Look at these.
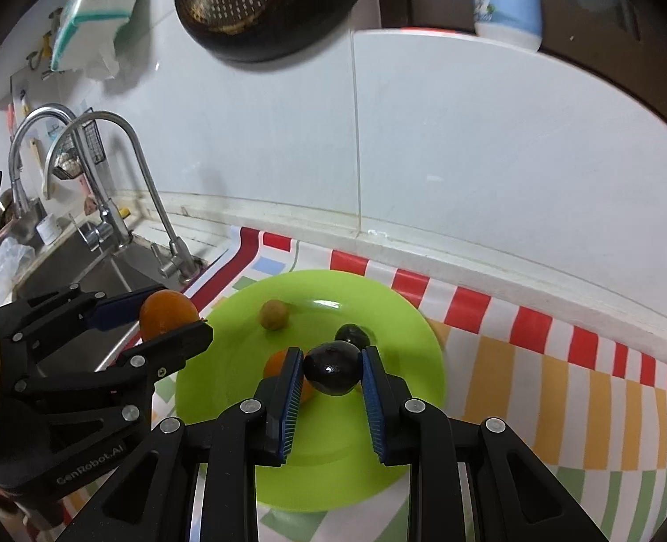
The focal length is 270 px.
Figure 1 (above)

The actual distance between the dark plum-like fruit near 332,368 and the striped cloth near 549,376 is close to 22.3 cm.
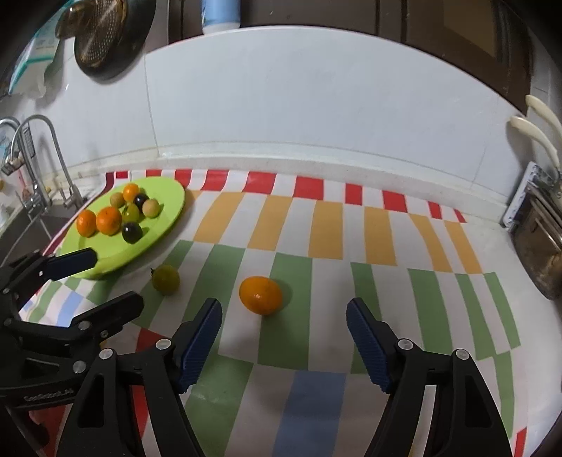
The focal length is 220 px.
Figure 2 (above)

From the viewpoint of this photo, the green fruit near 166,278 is 17.2 cm away.
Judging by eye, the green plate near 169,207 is 25.9 cm from the camera.
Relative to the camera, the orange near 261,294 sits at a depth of 16.1 cm.
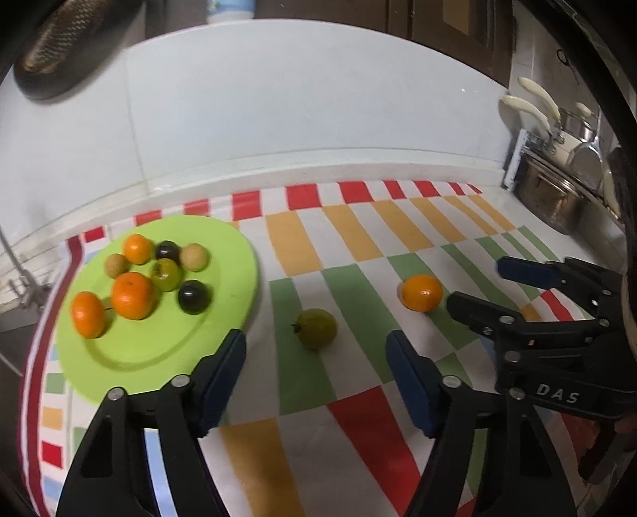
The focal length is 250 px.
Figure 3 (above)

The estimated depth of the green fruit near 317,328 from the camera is 15.5 cm.
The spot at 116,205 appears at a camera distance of 23.8 cm.
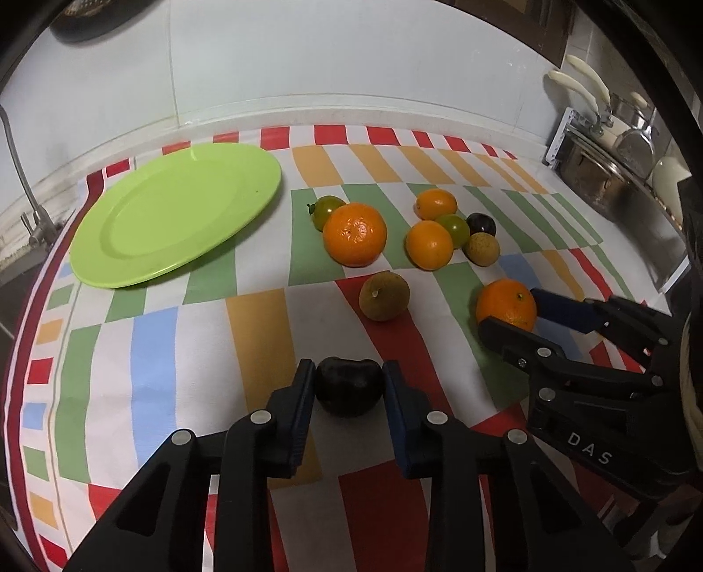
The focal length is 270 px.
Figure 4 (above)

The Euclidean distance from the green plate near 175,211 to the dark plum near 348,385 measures 21.0 cm.
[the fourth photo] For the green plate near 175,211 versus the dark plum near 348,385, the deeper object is the green plate.
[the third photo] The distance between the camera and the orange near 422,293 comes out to 17.7 cm.
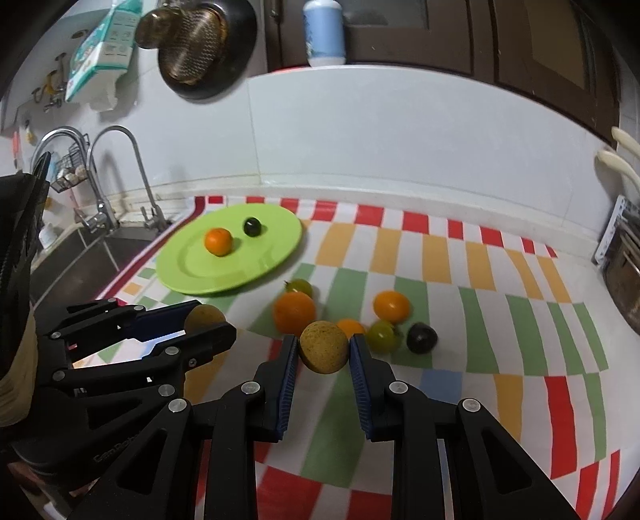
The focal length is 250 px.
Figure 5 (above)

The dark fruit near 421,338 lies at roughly 19.2 cm from the camera.
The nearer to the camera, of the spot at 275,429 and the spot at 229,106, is the spot at 275,429.
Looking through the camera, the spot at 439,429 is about 6.2 cm away.
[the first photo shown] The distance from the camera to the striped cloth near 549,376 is 18.0 cm.
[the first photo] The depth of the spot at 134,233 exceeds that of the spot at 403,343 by 23.9 cm.
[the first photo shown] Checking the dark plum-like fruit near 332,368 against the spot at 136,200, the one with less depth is the dark plum-like fruit near 332,368.
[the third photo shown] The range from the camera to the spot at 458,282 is 21.7 cm.
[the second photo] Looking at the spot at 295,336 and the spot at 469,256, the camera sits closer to the spot at 295,336.
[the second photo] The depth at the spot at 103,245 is 21.8 cm.
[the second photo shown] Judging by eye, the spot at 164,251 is 22.1 cm from the camera.
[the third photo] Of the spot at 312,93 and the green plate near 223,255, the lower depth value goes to the green plate near 223,255.
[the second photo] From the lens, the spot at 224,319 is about 16.8 cm away.
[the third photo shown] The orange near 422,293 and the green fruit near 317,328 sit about 8.7 cm from each other.
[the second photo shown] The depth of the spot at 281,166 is 31.3 cm.
